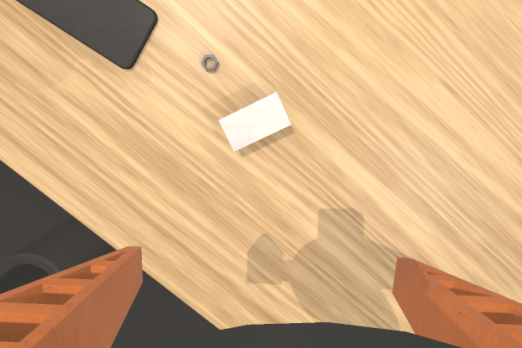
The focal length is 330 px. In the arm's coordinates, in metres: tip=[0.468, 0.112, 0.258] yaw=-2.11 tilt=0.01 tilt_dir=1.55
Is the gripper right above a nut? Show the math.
Nut: pixel (204, 62)
Where the gripper would land: (260, 151)
Error right in the image ≈ -0.064 m
Error up in the image ≈ 0.095 m
Image right, in the arm's axes = (cos(yaw), sin(yaw)) = (cos(-2.11), sin(-2.11)) = (-0.513, -0.858)
Image up, in the arm's axes = (-sin(yaw), cos(yaw)) = (0.858, -0.513)
Move = error right × image right + error up × image up = -0.064 × (-0.513, -0.858) + 0.095 × (0.858, -0.513) = (0.114, 0.006) m
Goal = tip + move = (0.468, 0.112) + (0.114, 0.006) = (0.582, 0.118) m
Distance to move = √(0.114² + 0.006²) = 0.114 m
Lined up (within 0.02 m)? 0.114 ≥ 0.02, so no
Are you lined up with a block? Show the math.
Block: pixel (255, 121)
Where the gripper would land: (260, 151)
Error right in the image ≈ -0.007 m
Error up in the image ≈ 0.037 m
Image right, in the arm's axes = (cos(yaw), sin(yaw)) = (cos(-2.11), sin(-2.11)) = (-0.513, -0.858)
Image up, in the arm's axes = (-sin(yaw), cos(yaw)) = (0.858, -0.513)
Move = error right × image right + error up × image up = -0.007 × (-0.513, -0.858) + 0.037 × (0.858, -0.513) = (0.035, -0.013) m
Goal = tip + move = (0.468, 0.112) + (0.035, -0.013) = (0.503, 0.099) m
Distance to move = √(0.035² + (-0.013)²) = 0.037 m
Lined up (within 0.02 m)? 0.037 ≥ 0.02, so no
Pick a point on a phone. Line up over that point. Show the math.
Phone: pixel (84, 4)
Where the gripper would land: (260, 151)
Error right in the image ≈ -0.187 m
Error up in the image ≈ 0.148 m
Image right, in the arm's axes = (cos(yaw), sin(yaw)) = (cos(-2.11), sin(-2.11)) = (-0.513, -0.858)
Image up, in the arm's axes = (-sin(yaw), cos(yaw)) = (0.858, -0.513)
Move = error right × image right + error up × image up = -0.187 × (-0.513, -0.858) + 0.148 × (0.858, -0.513) = (0.223, 0.085) m
Goal = tip + move = (0.468, 0.112) + (0.223, 0.085) = (0.691, 0.197) m
Distance to move = √(0.223² + 0.085²) = 0.239 m
Lined up before the move (within 0.02 m)? 0.239 ≥ 0.02, so no
